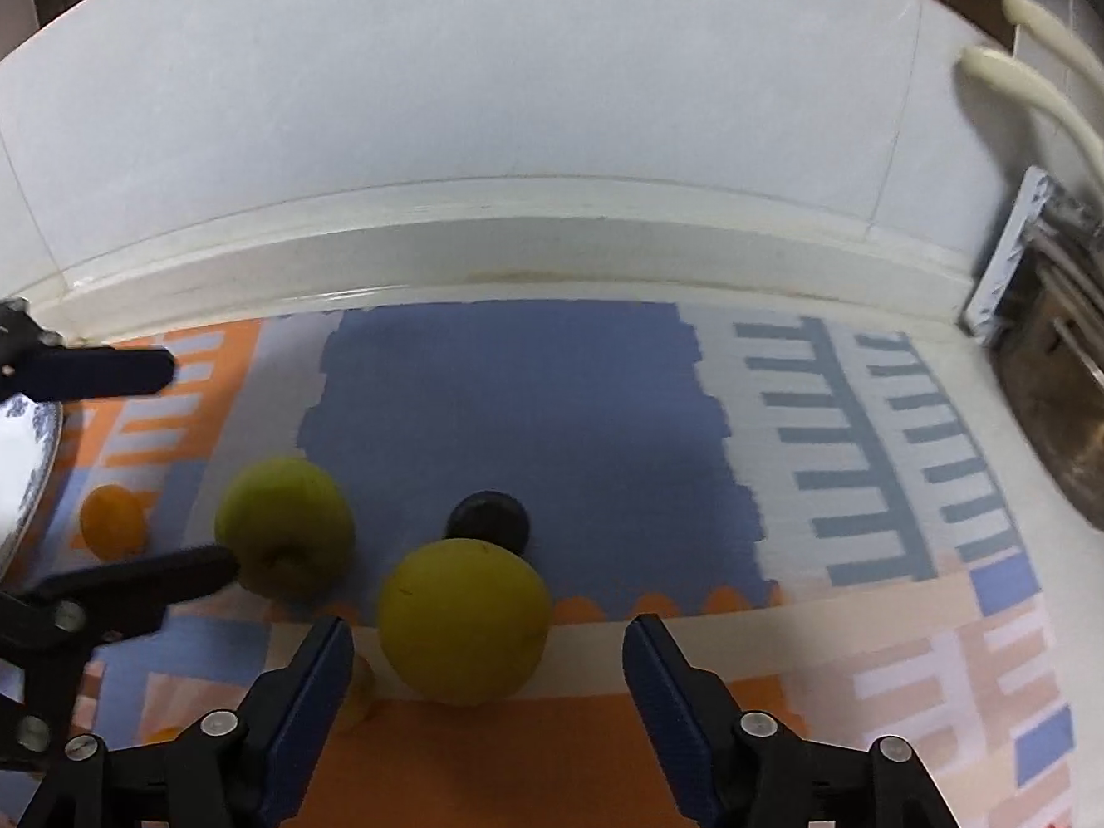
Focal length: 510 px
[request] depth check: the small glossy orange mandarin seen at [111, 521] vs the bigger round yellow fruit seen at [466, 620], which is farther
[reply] Probably the small glossy orange mandarin.
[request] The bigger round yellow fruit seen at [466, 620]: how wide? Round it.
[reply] Roughly 5 centimetres.
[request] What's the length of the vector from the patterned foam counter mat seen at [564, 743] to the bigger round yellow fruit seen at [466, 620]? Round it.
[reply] Straight line: 6 centimetres.
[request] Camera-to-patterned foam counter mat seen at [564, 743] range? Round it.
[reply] It's roughly 14 centimetres from the lens.
